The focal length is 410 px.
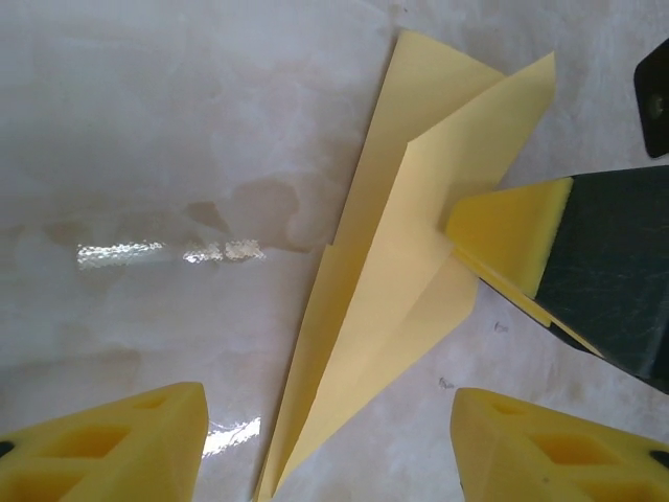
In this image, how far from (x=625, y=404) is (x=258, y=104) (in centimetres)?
40.5

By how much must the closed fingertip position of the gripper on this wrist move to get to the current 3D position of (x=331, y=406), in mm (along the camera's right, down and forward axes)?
(1, 23, 61)

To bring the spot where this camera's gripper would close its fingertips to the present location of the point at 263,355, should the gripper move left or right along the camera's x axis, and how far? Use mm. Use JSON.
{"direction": "left", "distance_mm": 23}

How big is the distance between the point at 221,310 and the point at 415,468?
126mm

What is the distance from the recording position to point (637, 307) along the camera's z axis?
0.316 feet

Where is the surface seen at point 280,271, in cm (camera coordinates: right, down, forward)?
(-1.6, 0.6, 14.3)

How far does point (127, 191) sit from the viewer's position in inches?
4.43

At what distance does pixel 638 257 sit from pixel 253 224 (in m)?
0.106

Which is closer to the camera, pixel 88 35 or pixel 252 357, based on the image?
pixel 88 35

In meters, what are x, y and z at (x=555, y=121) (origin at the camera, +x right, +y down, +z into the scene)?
(0.147, -0.086, 0.263)

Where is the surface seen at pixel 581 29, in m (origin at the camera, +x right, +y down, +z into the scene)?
(0.177, -0.156, 0.283)

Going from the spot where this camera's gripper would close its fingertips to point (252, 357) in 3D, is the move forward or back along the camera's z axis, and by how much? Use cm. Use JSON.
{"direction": "forward", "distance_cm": 4.4}

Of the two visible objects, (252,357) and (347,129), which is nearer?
(252,357)

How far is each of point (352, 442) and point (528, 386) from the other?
0.468 ft

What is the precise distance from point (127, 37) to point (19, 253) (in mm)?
64

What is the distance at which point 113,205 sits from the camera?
111 mm

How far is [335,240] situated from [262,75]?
0.063 meters

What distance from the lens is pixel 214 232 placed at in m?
0.128

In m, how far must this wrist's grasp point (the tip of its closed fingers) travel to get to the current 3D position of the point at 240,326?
0.052

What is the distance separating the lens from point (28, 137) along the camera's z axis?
99 millimetres

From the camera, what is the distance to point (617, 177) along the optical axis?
97 mm

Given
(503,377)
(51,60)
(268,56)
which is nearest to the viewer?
(51,60)

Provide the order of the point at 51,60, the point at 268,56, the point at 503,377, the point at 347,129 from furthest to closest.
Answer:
1. the point at 503,377
2. the point at 347,129
3. the point at 268,56
4. the point at 51,60

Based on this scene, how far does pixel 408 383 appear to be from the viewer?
0.185 meters

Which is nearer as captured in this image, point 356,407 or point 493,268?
point 493,268

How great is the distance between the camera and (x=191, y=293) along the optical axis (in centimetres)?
12.5

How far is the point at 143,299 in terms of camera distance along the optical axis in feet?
0.381
